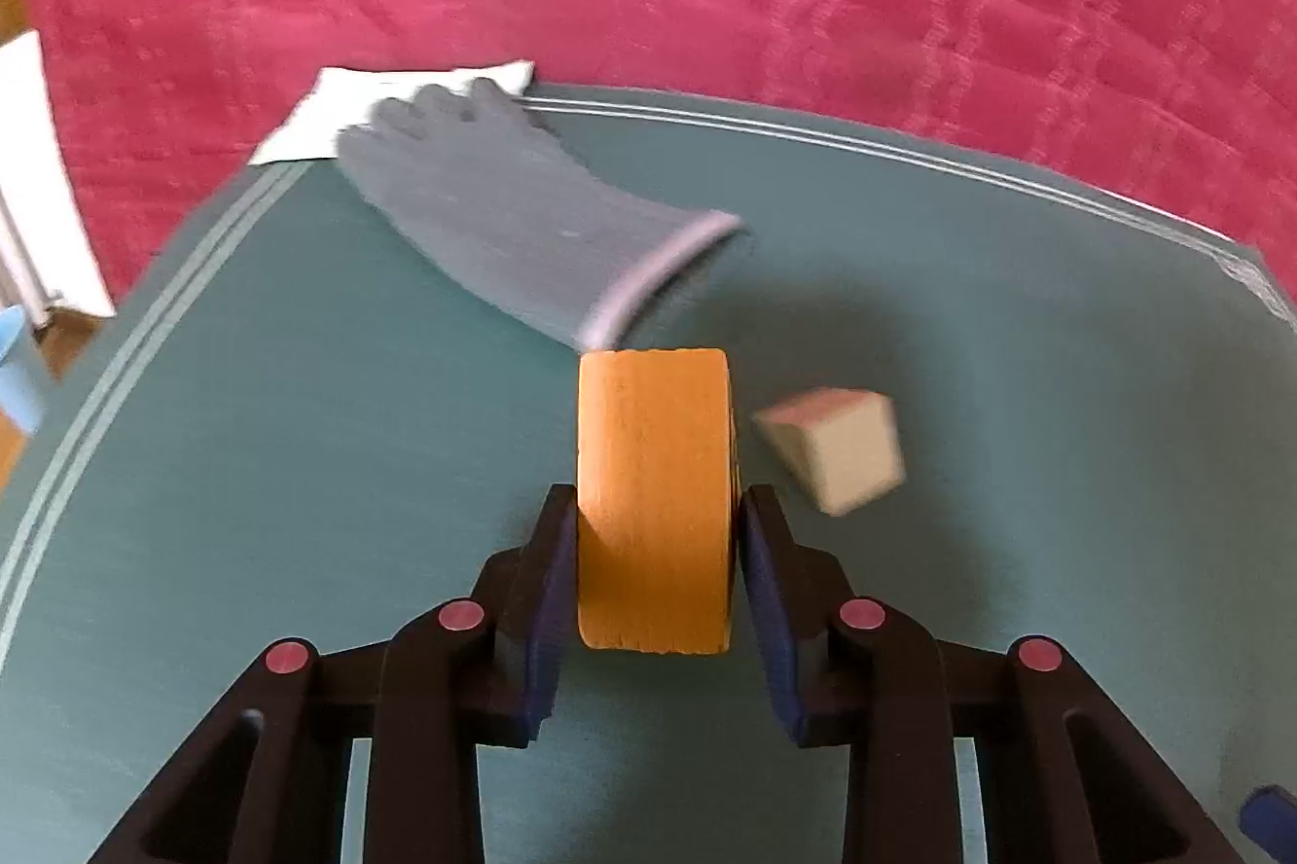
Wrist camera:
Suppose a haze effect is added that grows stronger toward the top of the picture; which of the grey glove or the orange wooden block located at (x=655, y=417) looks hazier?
The grey glove
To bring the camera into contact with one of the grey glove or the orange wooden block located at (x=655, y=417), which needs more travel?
The grey glove
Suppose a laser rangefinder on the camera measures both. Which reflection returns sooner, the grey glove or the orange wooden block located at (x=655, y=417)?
The orange wooden block
